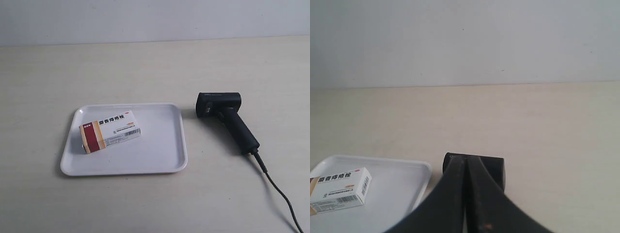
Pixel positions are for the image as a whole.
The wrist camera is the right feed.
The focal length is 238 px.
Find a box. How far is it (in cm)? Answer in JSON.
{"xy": [339, 190], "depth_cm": 40.7}
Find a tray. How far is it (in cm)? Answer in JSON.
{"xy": [402, 182], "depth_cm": 44.4}
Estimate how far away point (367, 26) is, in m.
0.678
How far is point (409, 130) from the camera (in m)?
0.578
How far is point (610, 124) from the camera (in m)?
0.477
